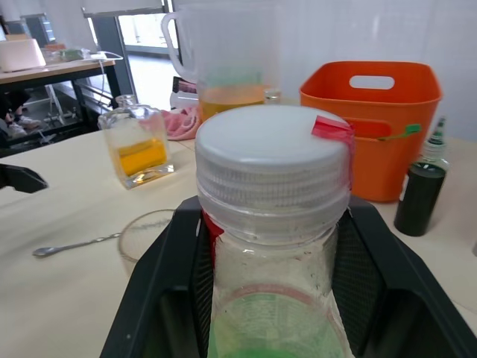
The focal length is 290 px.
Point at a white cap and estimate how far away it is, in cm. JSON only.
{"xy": [269, 153], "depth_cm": 5.8}
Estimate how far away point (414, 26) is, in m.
0.684
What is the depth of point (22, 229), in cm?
40.1
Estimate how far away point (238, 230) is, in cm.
6.4
